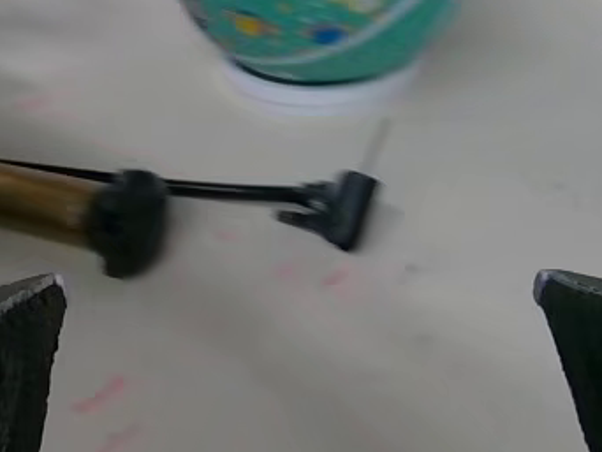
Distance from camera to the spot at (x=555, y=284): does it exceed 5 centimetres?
Yes.
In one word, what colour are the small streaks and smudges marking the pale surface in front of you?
Pink
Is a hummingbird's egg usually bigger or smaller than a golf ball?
Much smaller
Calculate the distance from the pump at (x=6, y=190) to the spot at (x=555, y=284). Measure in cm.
25.0 centimetres.
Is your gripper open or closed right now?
Open, with fingers wide apart
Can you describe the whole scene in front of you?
I see a pale surface with some faint smudges, and my two dark gripper fingers at the left and right edges. A brownish-gold cylinder with a black end lies on the left, near a black hose that leads to a black nozzle with a thin point. At the top is part of a rounded teal object with colourful patterns, resting on something white.
